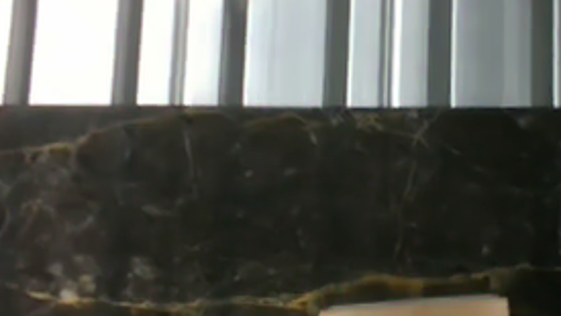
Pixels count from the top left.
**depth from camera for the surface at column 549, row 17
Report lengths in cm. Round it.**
Roughly 35cm.

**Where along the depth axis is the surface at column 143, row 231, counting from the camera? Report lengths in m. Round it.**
That's 0.36m.

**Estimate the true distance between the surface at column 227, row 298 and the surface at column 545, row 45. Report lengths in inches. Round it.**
Around 6in.

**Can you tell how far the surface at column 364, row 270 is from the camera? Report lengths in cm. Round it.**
It's roughly 34cm from the lens.

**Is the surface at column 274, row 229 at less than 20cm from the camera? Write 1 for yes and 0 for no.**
0

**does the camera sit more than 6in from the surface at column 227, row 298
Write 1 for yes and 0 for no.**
1

